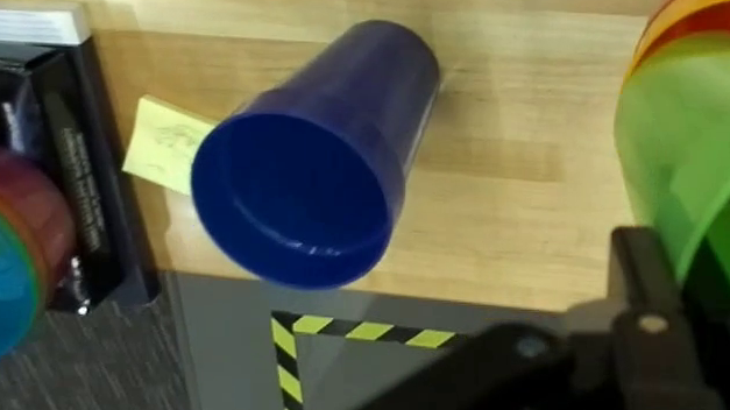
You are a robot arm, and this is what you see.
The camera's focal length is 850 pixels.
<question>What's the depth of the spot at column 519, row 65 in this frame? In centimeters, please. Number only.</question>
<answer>46.7</answer>
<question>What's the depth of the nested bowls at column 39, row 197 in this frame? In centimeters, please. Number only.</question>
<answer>50.7</answer>
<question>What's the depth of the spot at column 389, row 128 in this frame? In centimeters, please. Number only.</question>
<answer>38.1</answer>
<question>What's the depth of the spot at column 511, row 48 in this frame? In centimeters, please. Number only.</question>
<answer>46.4</answer>
